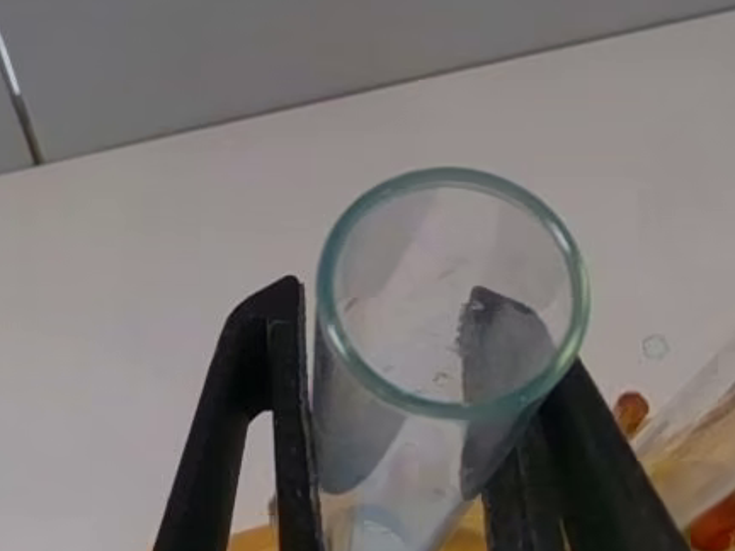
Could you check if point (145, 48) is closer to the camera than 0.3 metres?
No.

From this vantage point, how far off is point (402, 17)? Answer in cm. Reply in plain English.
Point (402, 17) appears at a camera distance of 39.8 centimetres.

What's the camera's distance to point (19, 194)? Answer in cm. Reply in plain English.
The range from the camera to point (19, 194) is 39.6 centimetres.

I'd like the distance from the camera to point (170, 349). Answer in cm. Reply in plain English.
From where the picture was taken, point (170, 349) is about 36.7 centimetres away.

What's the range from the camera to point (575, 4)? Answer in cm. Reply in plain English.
The depth of point (575, 4) is 42.3 centimetres.

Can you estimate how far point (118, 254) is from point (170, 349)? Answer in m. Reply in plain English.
Taking depth into account, point (170, 349) and point (118, 254) are 0.044 metres apart.

